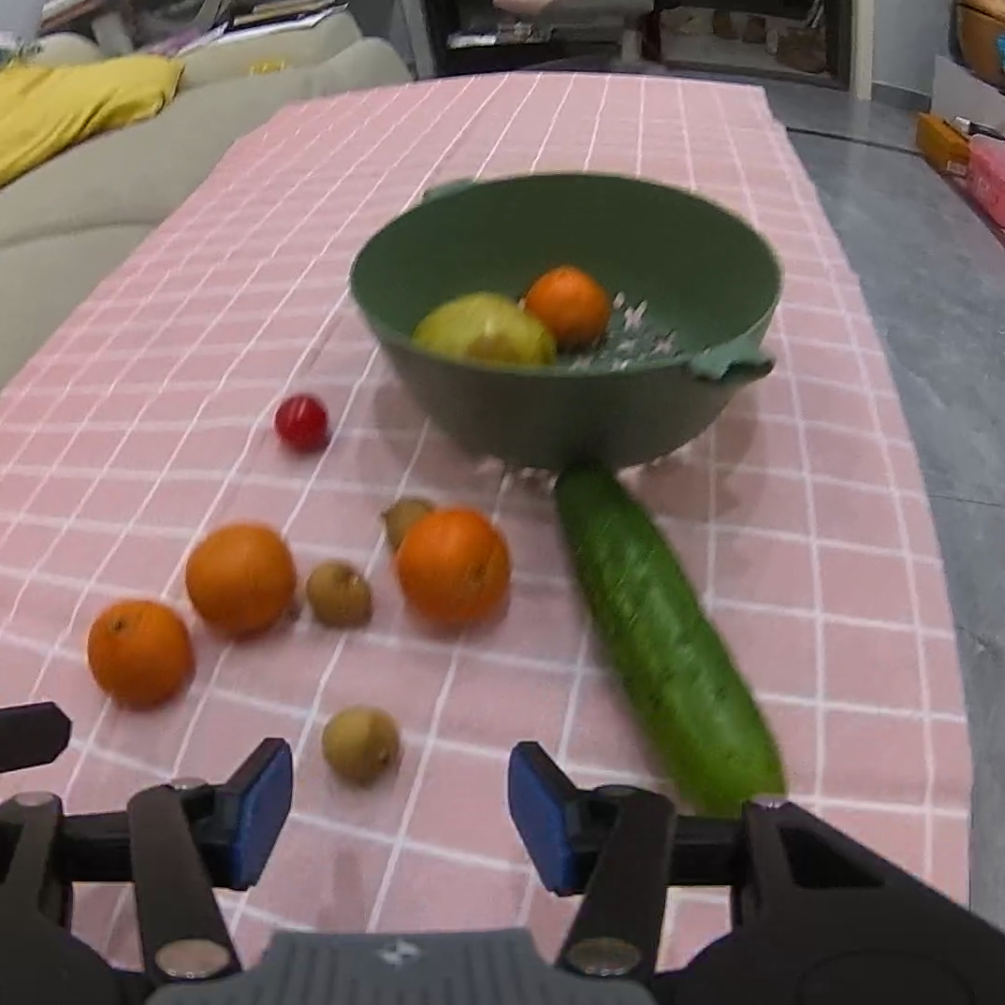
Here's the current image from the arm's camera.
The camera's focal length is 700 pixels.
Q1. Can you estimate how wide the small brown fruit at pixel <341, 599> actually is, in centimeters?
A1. 2.6 cm

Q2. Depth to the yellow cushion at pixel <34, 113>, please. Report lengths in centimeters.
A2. 95.3 cm

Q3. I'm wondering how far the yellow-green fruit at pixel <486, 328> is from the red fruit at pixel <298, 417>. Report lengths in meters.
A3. 0.104 m

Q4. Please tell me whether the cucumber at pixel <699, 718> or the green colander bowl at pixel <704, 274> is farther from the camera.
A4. the green colander bowl

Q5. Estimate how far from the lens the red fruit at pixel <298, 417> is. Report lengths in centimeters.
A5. 33.8 cm

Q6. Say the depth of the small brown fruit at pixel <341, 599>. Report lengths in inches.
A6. 10.6 in

